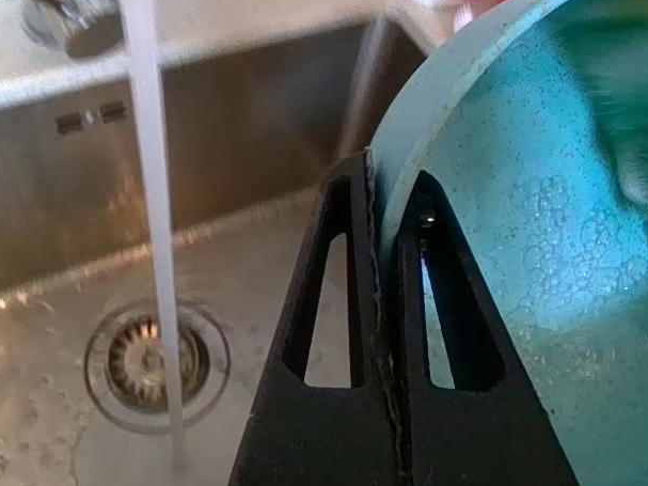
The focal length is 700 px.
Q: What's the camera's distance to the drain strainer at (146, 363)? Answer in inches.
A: 22.3 in
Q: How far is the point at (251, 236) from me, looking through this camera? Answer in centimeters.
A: 64.4 cm
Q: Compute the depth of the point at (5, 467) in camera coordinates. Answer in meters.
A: 0.503 m
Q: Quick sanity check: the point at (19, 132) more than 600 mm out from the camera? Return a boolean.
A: false
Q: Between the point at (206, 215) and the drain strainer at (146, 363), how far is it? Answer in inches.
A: 5.2 in
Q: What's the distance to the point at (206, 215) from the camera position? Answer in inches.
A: 23.6 in
